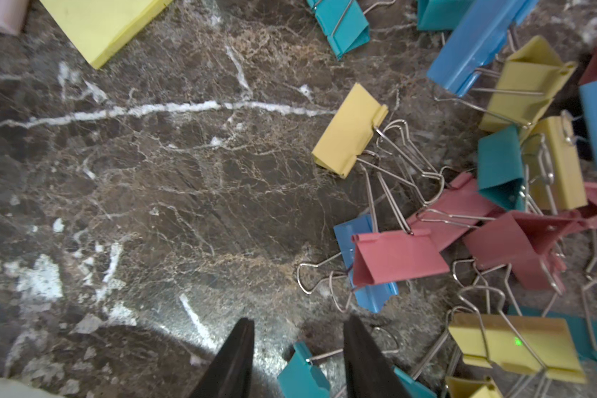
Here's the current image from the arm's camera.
Which word, left or right, makes 'the teal clip at <499, 167> is not to the ___ of the gripper' true from the camera's view? left
Pushed sideways the short way to the frame's border, which border does the yellow binder clip at <535, 70> hit, left or right? right
If the gripper swept sideways toward the teal clip at <499, 167>, which of its sides, right or left, would the gripper reach first, as seen from the camera? left
Should someone push the blue binder clip at <506, 0> leftward, as the camera sees it, to bring it within the gripper's reach? yes
Measuring distance in pixels from the image's bottom edge, which of the blue binder clip at <506, 0> or the yellow binder clip at <535, 70> is closer? the yellow binder clip
